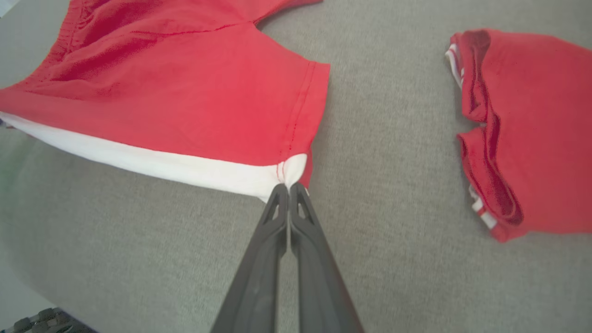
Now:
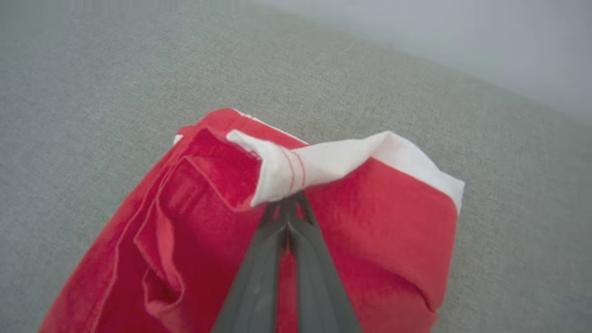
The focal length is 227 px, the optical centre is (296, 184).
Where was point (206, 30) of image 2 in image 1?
out of view
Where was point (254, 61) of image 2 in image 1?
out of view
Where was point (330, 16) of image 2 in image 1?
out of view
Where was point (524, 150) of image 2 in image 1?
out of view
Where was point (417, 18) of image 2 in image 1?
out of view
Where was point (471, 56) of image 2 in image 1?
out of view
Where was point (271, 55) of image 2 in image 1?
out of view
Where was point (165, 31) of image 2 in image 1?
out of view
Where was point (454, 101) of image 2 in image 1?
out of view
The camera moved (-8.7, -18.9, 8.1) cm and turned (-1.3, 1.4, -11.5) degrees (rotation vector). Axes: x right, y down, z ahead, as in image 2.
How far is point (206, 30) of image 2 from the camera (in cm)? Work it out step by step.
Same point in image 1: out of view, so can't triangulate
Depth by eye ≈ 23.2 cm
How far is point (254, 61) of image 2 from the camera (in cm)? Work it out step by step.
Same point in image 1: out of view, so can't triangulate
Depth by eye ≈ 21.4 cm
